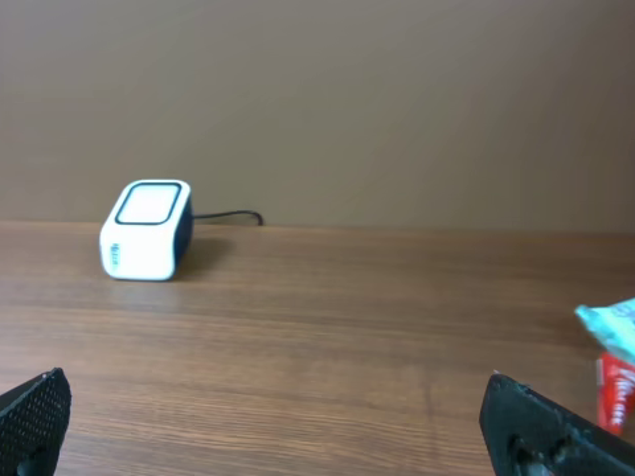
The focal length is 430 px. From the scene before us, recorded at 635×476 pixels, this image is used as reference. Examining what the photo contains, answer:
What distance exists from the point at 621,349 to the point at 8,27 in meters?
0.772

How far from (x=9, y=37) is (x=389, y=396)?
646mm

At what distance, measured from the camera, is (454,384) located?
358 millimetres

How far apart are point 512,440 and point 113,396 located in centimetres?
33.3

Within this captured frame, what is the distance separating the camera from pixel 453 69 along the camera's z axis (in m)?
0.537

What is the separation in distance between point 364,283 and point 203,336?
0.627ft

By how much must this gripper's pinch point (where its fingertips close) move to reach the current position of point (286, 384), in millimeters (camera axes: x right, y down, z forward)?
(-16, 86, 258)

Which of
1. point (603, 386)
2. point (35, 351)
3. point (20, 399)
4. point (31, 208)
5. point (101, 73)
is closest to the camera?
point (20, 399)

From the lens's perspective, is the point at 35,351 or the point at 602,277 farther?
the point at 602,277

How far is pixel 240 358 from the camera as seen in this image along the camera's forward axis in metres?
0.379

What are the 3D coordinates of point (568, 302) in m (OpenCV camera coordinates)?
(0.256, 0.066, 0.466)

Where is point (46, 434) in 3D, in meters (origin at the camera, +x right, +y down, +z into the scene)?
(-0.054, 0.039, 0.080)

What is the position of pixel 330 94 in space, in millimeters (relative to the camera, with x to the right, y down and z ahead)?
(15, -185, 557)

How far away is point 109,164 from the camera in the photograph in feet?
2.007

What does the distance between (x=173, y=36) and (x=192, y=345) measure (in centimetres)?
39.2

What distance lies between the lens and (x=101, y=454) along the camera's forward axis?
0.285 meters

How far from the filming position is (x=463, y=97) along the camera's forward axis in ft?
1.808

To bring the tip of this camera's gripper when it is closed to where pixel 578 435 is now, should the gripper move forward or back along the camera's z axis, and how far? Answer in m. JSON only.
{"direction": "back", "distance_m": 0.024}

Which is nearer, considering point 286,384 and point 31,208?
point 286,384

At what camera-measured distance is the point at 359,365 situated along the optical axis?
1.229ft

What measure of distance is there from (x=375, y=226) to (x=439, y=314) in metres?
0.215

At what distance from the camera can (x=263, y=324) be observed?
42.4 centimetres

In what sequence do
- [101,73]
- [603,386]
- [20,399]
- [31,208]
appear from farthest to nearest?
[31,208] > [101,73] > [603,386] > [20,399]

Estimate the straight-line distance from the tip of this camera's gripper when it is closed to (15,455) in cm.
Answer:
5.0

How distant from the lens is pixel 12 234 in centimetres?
61.4

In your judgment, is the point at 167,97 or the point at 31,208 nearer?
the point at 167,97

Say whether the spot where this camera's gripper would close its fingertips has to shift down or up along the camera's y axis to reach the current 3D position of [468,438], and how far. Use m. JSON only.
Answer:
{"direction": "down", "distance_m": 0.106}
